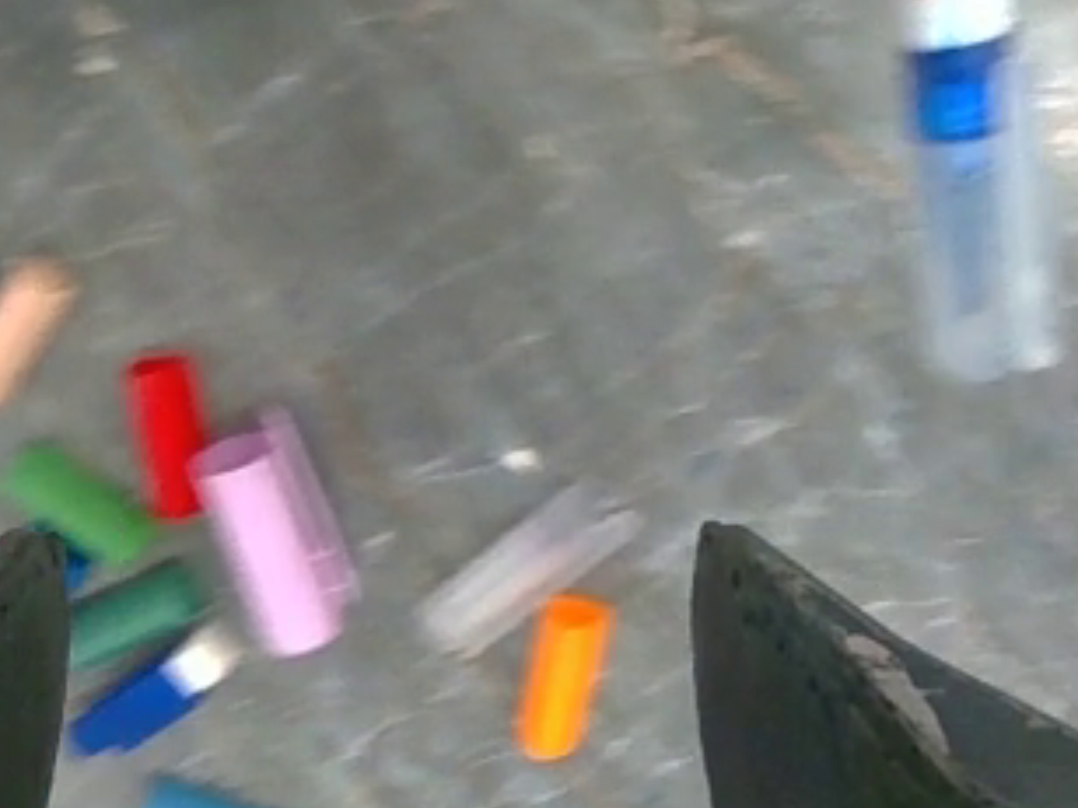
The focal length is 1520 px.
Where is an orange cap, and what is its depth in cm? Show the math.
Position in the image: (572, 624)
Opposite edges: (546, 761), (579, 597)
Size in the image = √((579 - 546)² + (761 - 597)²) = 167 px
Real size ≈ 3.3 cm
Depth = focal length × real size / size in the image = 1520 × 3.3 / 167 = 30.0 cm
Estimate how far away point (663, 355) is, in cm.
27.0
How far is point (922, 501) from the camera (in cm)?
26.9
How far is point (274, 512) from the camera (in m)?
0.276
